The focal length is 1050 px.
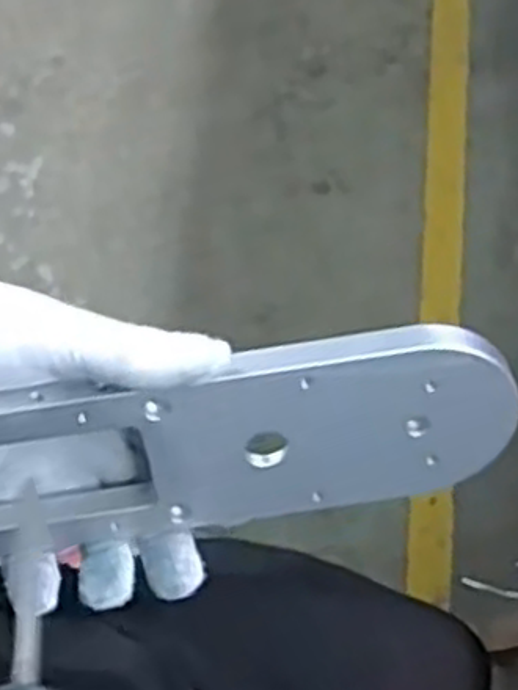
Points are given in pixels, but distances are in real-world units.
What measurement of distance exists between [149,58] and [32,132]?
14.2 centimetres

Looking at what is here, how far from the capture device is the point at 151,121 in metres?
1.06

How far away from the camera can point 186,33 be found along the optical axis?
109.2 centimetres

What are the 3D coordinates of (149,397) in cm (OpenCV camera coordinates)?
(-4.1, 2.0, 39.3)

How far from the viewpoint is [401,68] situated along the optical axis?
1.11 meters

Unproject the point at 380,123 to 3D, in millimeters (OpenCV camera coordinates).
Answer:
(123, -226, 1087)

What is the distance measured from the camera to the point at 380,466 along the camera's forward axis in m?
0.43

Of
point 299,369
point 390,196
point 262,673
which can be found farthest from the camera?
point 390,196

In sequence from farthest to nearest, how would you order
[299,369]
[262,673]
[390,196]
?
[390,196] → [262,673] → [299,369]

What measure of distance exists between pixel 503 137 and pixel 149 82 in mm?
364

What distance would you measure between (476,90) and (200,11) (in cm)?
29.8

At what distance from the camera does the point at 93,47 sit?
108.3 centimetres

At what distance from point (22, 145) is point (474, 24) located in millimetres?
493

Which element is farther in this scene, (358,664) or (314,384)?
(358,664)

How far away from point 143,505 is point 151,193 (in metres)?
0.65

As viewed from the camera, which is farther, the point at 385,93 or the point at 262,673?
the point at 385,93

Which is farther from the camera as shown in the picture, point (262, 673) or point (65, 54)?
point (65, 54)

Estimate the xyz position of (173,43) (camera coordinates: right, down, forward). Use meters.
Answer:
(-0.089, -0.311, 1.085)

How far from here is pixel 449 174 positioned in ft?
3.52

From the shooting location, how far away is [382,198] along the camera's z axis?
41.20 inches

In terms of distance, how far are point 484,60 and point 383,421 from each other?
0.80 meters

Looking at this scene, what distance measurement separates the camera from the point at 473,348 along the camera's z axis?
39.1cm

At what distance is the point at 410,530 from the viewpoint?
0.97 m
